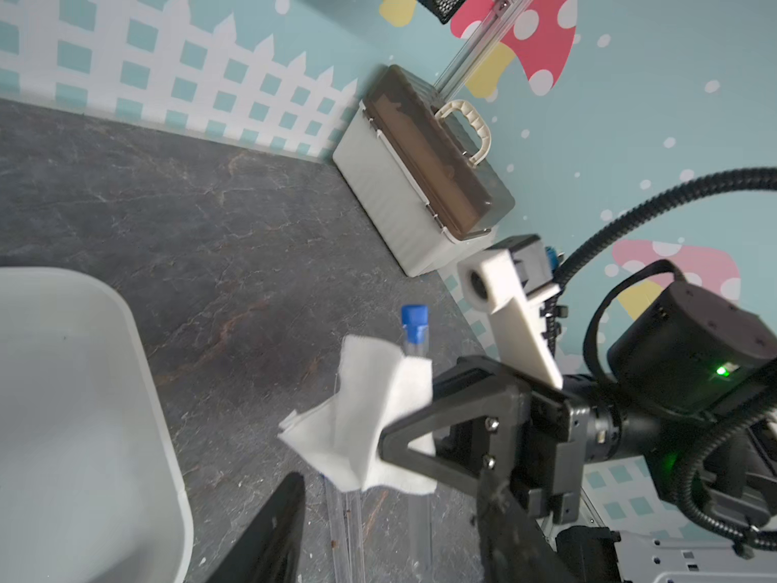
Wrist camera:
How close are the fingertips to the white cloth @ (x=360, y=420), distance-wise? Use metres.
That's about 0.101 m.
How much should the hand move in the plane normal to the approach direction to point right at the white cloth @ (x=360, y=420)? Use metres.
You'd move 0.015 m to the left and 0.058 m down.
